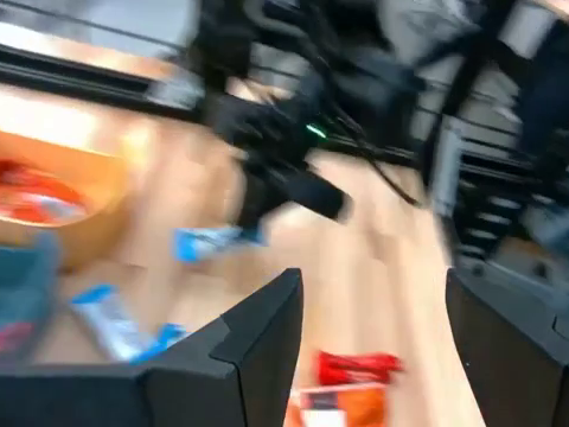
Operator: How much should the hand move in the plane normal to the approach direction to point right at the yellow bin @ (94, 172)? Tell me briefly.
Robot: Move 28.6 cm to the left and 4.3 cm down.
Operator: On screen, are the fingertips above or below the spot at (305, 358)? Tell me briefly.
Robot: The fingertips appear above the spot at (305, 358) in the image.
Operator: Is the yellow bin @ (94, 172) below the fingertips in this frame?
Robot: No.
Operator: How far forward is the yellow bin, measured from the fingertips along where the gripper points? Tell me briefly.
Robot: 31.8 cm forward.
